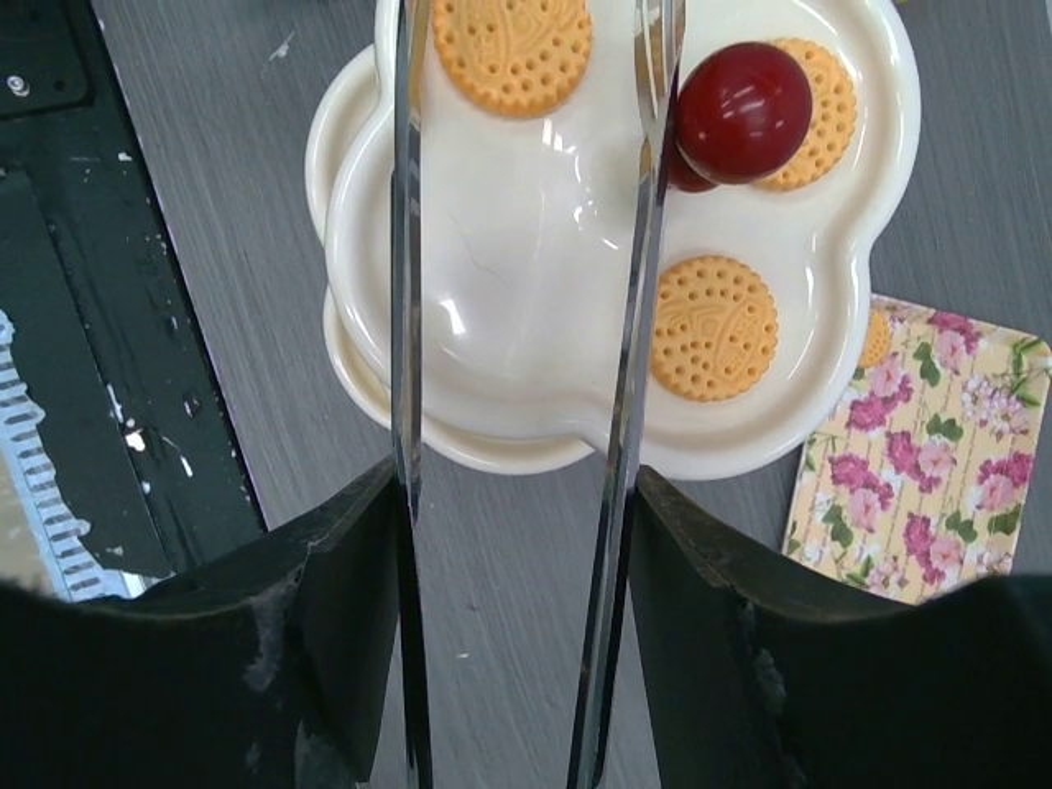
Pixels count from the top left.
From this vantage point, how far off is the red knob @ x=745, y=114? 13.1 centimetres.
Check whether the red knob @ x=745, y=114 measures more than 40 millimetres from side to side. No.
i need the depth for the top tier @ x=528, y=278 20.7 centimetres.
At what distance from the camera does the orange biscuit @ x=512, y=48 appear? 19.1 centimetres.
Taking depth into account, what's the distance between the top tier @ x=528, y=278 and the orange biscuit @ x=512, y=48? 6.8 centimetres.
